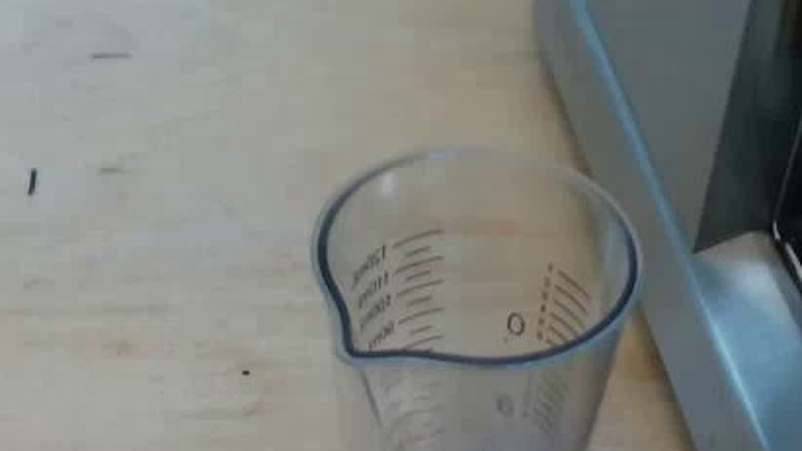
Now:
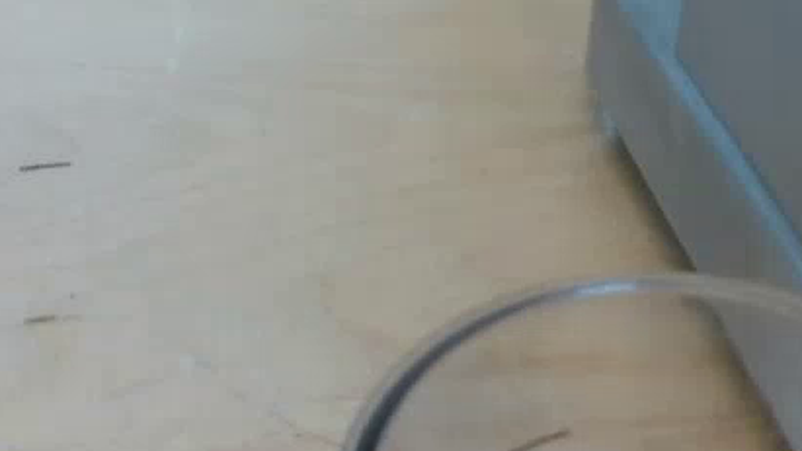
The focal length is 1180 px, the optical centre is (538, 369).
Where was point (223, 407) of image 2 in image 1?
[241, 241]
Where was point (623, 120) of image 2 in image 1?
[553, 51]
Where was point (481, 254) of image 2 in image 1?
[437, 147]
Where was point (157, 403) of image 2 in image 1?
[194, 234]
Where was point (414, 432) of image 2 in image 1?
[357, 215]
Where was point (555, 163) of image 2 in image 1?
[502, 80]
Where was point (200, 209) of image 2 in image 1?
[227, 97]
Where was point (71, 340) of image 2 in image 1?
[132, 186]
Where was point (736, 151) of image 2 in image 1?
[617, 83]
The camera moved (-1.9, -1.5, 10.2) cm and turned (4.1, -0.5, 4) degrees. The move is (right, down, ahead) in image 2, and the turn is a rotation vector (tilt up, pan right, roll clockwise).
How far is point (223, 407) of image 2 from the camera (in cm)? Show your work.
In image 1: (241, 241)
Lens distortion: small
Corrected for the turn = (241, 241) rotated by (-4.1, 0.5, -4) degrees = (248, 347)
Shift in y = 347 − 407 = -60 px
Pixels from centre = 347 − 369 = -22 px
Depth = (focal length × move down − pixels from centre × move ahead) / shift = (1180 × (-1.5) − (-22) × 10.2) / (-60) = (-1770 − (-224.4)) / (-60) = -1545.6 / (-60) = 25.8 cm
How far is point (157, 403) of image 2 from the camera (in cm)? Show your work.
In image 1: (194, 234)
Lens distortion: small
Corrected for the turn = (194, 234) rotated by (-4.1, 0.5, -4) degrees = (201, 343)
Shift in y = 343 − 403 = -60 px
Pixels from centre = 343 − 369 = -26 px
Depth = (focal length × move down − pixels from centre × move ahead) / shift = (1180 × (-1.5) − (-26) × 10.2) / (-60) = (-1770 − (-265.2)) / (-60) = -1504.8 / (-60) = 25.1 cm
